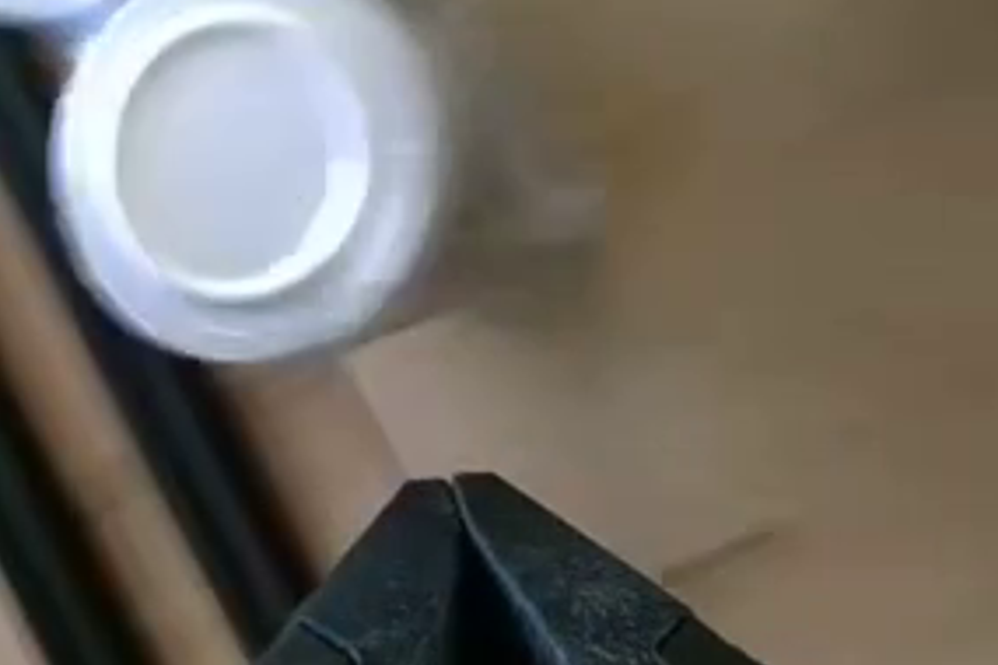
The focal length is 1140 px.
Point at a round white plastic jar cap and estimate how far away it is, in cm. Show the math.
Pixel: (250, 127)
Opposite edges: (54, 155), (449, 155)
Apparent size = 449 − 54 = 395 px
Real size ≈ 4.5 cm
Depth = focal length × real size ÷ apparent size = 1140 × 4.5 ÷ 395 = 13.0 cm
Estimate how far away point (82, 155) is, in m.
0.128
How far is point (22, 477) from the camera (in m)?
0.299
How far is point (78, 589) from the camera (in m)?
0.297
